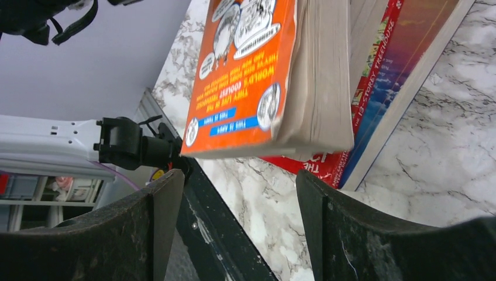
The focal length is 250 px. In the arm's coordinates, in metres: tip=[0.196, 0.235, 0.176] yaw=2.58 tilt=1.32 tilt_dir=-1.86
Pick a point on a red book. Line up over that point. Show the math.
Red book: at (326, 165)
Going straight down, the gripper lands at: (356, 195)
Offset right in the picture ≈ -0.007 m
Offset up in the picture ≈ 0.025 m
Picture right, in the arm's axes = (cos(yaw), sin(yaw)) = (cos(2.58), sin(2.58)) = (-0.846, 0.533)
Picture up, in the arm's axes = (-sin(yaw), cos(yaw)) = (-0.533, -0.846)
Move = offset right * picture right + offset up * picture up = -0.007 * (-0.846, 0.533) + 0.025 * (-0.533, -0.846) = (-0.007, -0.025) m
Target = tip + move = (0.196, 0.235) + (-0.007, -0.025) = (0.189, 0.210) m
Length of the move = sqrt((-0.007)^2 + (-0.025)^2) = 0.026 m
Lined up before the move (within 0.02 m)? 0.026 >= 0.02, so no
